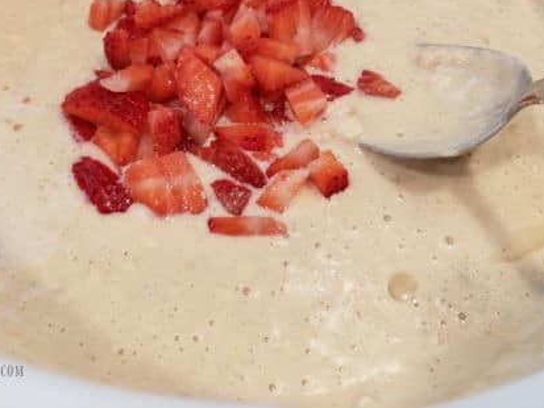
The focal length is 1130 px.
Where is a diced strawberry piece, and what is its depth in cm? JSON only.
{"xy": [108, 107], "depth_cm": 37.5}
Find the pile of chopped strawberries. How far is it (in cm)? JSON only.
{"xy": [215, 90], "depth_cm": 37.7}
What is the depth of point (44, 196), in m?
0.373
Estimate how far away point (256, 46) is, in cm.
38.7
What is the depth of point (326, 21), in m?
0.404
